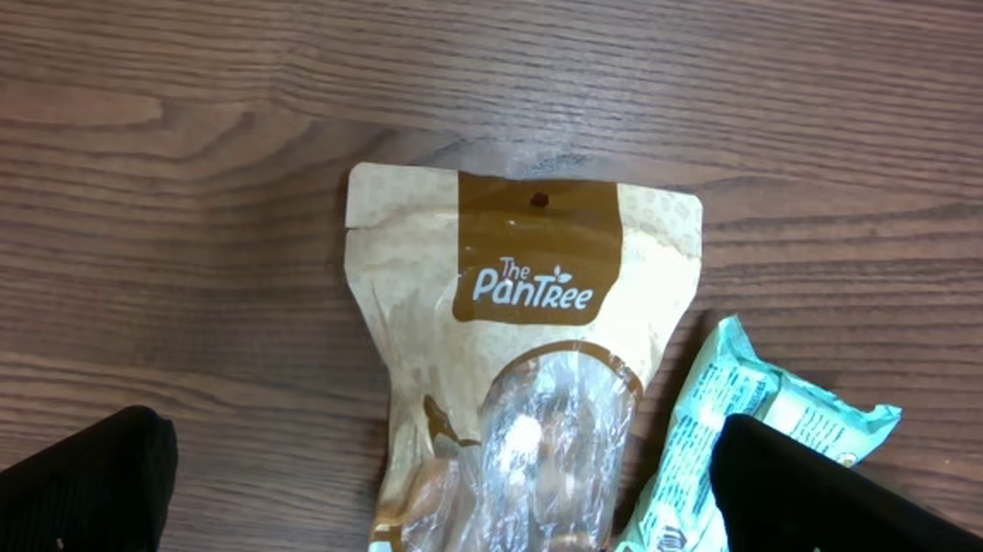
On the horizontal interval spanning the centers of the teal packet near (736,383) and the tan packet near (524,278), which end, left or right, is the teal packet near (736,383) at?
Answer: Right
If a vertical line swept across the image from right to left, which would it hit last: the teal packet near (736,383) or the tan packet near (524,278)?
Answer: The tan packet
